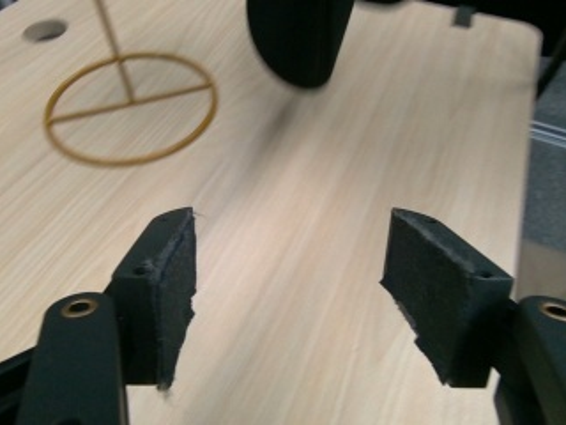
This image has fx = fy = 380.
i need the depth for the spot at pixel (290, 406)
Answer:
21.2 cm
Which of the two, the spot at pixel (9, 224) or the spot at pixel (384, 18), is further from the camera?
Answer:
the spot at pixel (384, 18)
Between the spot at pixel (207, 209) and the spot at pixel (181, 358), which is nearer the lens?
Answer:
the spot at pixel (181, 358)
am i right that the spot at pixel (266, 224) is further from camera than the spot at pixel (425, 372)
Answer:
yes
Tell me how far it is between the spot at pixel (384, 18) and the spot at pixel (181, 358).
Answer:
43.3 cm
